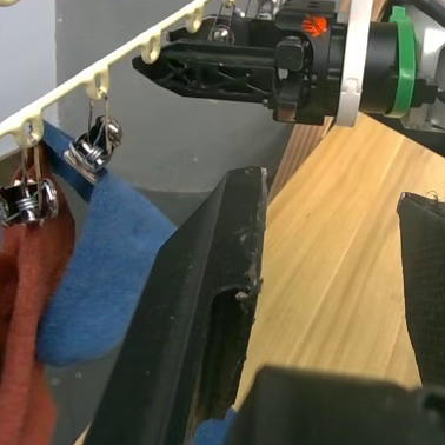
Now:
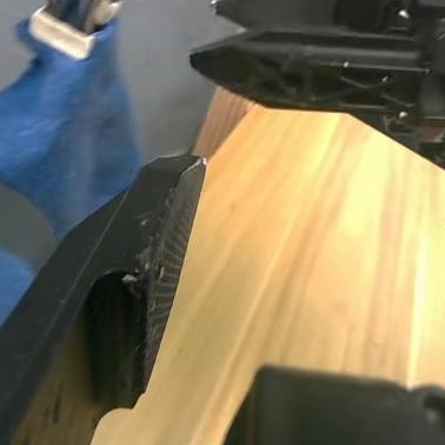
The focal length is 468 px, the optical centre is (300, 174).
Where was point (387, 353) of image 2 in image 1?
hidden
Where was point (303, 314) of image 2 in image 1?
[365, 303]
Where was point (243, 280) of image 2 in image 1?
[316, 274]
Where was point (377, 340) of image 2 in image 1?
hidden
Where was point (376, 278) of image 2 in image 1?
hidden
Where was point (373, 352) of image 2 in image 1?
hidden
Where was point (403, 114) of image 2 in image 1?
moved
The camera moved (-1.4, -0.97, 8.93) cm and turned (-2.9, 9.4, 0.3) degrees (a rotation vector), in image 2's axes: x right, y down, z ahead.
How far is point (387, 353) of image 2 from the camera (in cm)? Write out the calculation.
In image 1: hidden, so can't triangulate
Depth by eye ~ 36.4 cm
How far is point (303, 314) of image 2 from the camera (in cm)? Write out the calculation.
In image 1: (365, 303)
Lens distortion: small
With the camera's turn undone = (365, 303) rotated by (2.9, -9.4, -0.3) degrees = (288, 277)
Parallax in y = 277 - 314 = -37 px
Pixels from centre = 277 - 174 = 103 px
Depth = (focal length * move down - pixels from centre * move ahead) / parallax = (468 * (-0.97) - 103 * 8.93) / (-37) = (-453.96 - 919.79) / (-37) = -1373.75 / (-37) = 37.1 cm
